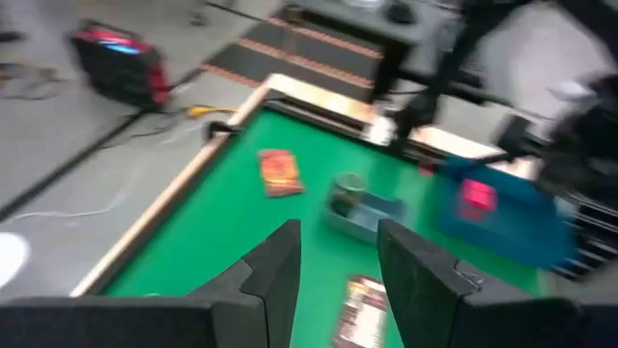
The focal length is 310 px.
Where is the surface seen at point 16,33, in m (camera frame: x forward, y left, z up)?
(2.339, 2.220, 1.081)

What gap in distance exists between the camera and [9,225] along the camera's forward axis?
4.563 feet

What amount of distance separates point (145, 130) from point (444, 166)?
1781 millimetres

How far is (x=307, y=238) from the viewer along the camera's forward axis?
0.598 m

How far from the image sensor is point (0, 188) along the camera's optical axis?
1.506 m

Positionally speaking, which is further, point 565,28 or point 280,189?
point 565,28

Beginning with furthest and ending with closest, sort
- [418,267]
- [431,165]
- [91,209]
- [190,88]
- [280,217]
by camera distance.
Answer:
[190,88] → [91,209] → [431,165] → [280,217] → [418,267]

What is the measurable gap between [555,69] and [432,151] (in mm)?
3536

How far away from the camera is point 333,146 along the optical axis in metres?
0.779

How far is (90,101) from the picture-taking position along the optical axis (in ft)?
6.506

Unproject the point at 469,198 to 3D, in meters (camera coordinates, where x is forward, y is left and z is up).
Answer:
(0.609, -0.309, -0.042)

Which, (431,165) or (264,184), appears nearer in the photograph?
(264,184)

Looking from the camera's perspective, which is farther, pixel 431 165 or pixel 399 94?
pixel 399 94

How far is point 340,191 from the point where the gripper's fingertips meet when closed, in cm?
45.9

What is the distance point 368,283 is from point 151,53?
181.1 cm

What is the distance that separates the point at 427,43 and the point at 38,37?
2.856 m

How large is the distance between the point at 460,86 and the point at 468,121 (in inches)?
67.18

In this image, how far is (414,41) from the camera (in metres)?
0.924

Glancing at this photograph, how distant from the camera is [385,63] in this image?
101.2 centimetres

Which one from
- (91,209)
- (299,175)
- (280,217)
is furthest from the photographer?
(91,209)

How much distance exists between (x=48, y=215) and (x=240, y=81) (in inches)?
57.29

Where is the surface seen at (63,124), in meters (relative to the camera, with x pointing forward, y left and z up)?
(1.828, 1.470, 0.312)

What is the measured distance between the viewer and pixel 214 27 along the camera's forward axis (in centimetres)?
284.7

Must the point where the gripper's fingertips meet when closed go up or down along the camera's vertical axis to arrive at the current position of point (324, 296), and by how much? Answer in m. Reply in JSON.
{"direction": "down", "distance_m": 0.183}

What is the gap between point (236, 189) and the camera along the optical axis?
64.8 centimetres

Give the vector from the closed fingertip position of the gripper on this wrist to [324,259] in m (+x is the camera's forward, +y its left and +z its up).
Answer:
(0.465, -0.014, -0.132)

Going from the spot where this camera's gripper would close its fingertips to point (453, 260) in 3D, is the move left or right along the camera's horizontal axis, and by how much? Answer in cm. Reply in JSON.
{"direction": "right", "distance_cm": 2.3}
